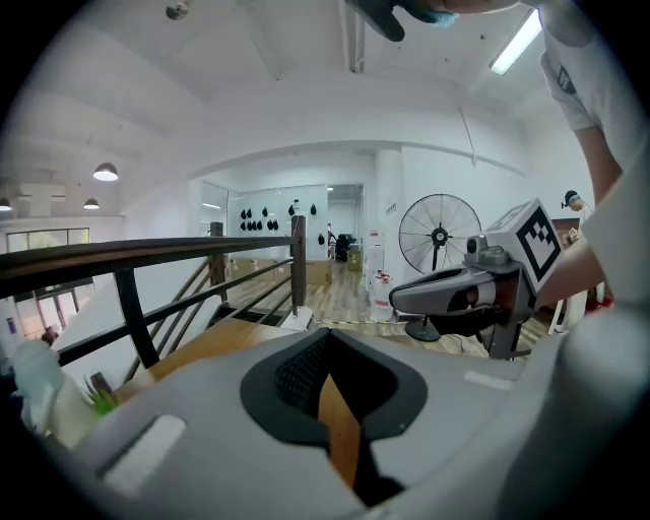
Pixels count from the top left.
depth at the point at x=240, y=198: 12.5 ft
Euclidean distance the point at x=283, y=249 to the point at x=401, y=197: 9.3 ft
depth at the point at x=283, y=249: 11.9 ft
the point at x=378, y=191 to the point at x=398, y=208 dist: 5.0 ft
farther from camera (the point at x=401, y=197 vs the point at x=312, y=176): the point at x=312, y=176
